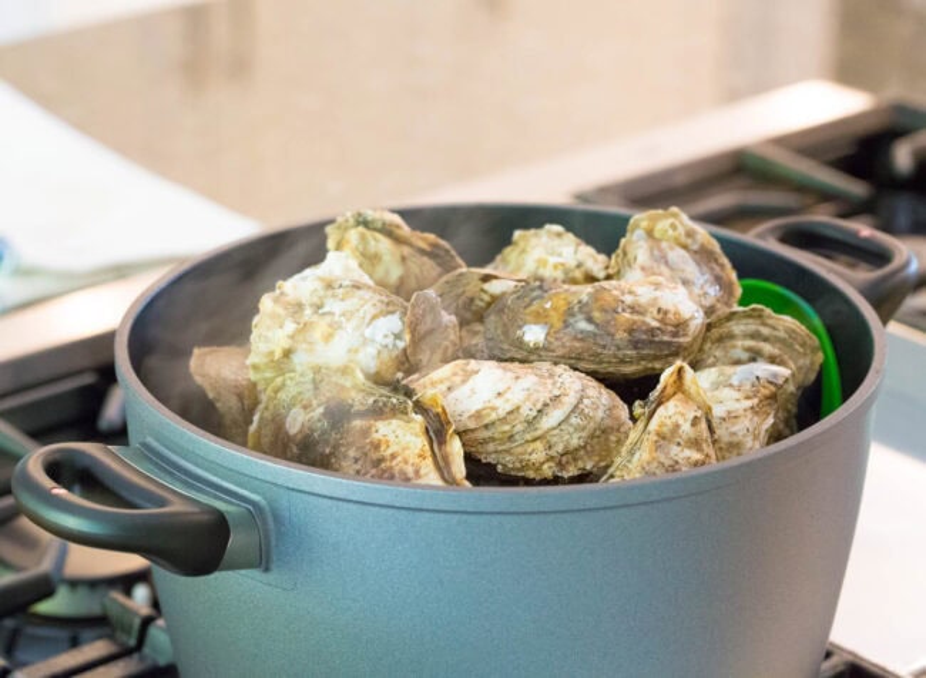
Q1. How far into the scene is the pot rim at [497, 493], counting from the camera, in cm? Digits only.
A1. 66.1

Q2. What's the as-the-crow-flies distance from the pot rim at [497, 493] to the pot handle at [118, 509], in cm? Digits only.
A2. 11.4

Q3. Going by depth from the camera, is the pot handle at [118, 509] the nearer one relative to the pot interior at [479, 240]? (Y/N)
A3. Y.

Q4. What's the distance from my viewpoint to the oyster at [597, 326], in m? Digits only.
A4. 0.763

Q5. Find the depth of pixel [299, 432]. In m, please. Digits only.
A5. 0.733

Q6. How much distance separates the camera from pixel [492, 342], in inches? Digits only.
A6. 30.9

